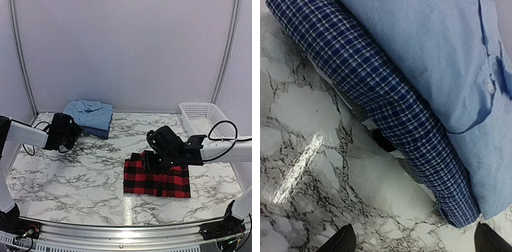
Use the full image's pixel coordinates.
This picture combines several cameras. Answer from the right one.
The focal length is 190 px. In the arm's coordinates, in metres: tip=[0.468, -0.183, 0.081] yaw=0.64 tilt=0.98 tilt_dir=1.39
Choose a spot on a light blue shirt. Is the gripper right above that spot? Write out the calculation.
Light blue shirt: pixel (454, 73)
Spot straight below the gripper: (353, 214)
Error right in the image ≈ 0.016 m
Error up in the image ≈ 0.092 m
Image right, in the arm's axes = (cos(yaw), sin(yaw)) = (cos(0.64), sin(0.64)) = (0.802, 0.597)
Image up, in the arm's axes = (-sin(yaw), cos(yaw)) = (-0.597, 0.802)
Move = error right * image right + error up * image up = 0.016 * (0.802, 0.597) + 0.092 * (-0.597, 0.802) = (-0.042, 0.083) m
Target = tip + move = (0.468, -0.183) + (-0.042, 0.083) = (0.426, -0.100) m
Length of the move = sqrt((-0.042)^2 + 0.083^2) = 0.093 m
Lined up (within 0.02 m)? 0.093 >= 0.02, so no
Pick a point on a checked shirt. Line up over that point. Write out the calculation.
Checked shirt: pixel (393, 107)
Spot straight below the gripper: (353, 214)
Error right in the image ≈ -0.004 m
Error up in the image ≈ 0.074 m
Image right, in the arm's axes = (cos(yaw), sin(yaw)) = (cos(0.64), sin(0.64)) = (0.802, 0.597)
Image up, in the arm's axes = (-sin(yaw), cos(yaw)) = (-0.597, 0.802)
Move = error right * image right + error up * image up = -0.004 * (0.802, 0.597) + 0.074 * (-0.597, 0.802) = (-0.047, 0.057) m
Target = tip + move = (0.468, -0.183) + (-0.047, 0.057) = (0.421, -0.126) m
Length of the move = sqrt((-0.047)^2 + 0.057^2) = 0.074 m
Lined up before the move (within 0.02 m)? 0.074 >= 0.02, so no
